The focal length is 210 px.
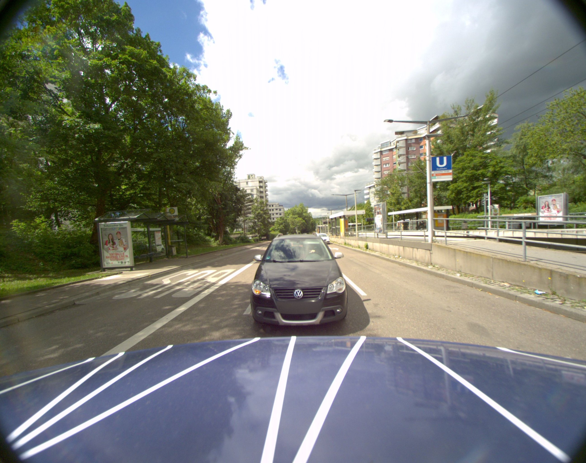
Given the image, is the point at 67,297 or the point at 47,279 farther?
the point at 47,279

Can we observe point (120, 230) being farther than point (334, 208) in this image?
No

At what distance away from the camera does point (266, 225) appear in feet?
150

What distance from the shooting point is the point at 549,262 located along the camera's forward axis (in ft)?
16.1

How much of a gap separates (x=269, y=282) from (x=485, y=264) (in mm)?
5698

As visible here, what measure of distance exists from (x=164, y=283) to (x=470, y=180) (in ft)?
160

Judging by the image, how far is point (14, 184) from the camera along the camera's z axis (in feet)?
18.1

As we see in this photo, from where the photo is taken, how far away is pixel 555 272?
13.7 ft

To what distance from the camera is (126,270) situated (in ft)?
29.8

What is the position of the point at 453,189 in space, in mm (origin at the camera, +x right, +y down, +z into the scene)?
(29520, -8133, 38013)

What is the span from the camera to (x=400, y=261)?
376 inches

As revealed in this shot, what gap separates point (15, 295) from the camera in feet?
19.2

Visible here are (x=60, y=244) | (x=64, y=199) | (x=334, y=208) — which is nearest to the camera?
(x=60, y=244)

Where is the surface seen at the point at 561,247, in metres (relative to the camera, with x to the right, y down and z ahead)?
(14.71, 0.75, 11.32)

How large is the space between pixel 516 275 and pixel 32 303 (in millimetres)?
11743

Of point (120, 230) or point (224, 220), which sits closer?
point (120, 230)

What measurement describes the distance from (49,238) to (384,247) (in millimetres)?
18271

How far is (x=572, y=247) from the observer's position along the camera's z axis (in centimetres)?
1087

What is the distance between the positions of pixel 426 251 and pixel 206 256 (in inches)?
539

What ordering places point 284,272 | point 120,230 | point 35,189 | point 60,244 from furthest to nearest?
1. point 60,244
2. point 120,230
3. point 35,189
4. point 284,272

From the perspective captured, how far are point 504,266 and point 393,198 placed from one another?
53379 millimetres

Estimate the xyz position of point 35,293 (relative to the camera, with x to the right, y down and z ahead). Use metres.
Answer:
(-7.57, 1.76, 6.02)

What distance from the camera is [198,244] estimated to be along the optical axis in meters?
25.1
